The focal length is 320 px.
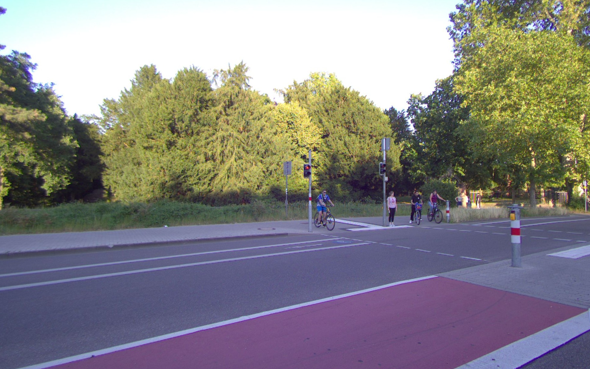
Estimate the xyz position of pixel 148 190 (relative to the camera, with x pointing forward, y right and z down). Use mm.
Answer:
(30835, -14205, 529)

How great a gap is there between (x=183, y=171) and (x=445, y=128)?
37.0m

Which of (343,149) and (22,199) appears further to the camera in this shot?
(22,199)

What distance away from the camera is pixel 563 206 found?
2635 centimetres

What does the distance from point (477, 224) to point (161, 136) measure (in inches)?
1113

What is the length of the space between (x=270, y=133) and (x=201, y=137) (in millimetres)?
7614

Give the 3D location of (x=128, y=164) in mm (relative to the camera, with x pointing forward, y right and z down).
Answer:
(37758, -19698, -2309)

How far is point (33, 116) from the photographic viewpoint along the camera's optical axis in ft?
90.1

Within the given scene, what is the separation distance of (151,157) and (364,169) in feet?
74.5

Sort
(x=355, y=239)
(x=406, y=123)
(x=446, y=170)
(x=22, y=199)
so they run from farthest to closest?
(x=406, y=123)
(x=22, y=199)
(x=446, y=170)
(x=355, y=239)

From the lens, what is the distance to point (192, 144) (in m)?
35.4

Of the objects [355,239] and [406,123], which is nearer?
[355,239]

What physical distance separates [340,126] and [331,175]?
626cm

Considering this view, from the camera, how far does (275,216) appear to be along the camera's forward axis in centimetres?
1816

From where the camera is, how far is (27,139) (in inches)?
1383

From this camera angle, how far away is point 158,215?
1543cm

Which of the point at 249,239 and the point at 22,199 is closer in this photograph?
the point at 249,239

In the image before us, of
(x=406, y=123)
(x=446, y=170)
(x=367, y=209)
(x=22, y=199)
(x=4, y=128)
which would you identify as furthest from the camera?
(x=406, y=123)

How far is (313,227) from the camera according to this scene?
14.4m

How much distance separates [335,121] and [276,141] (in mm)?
10967

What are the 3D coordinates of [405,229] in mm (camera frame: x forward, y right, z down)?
(13755, 4767, 1851)

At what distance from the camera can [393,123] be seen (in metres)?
58.5

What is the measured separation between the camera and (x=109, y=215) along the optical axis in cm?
1448
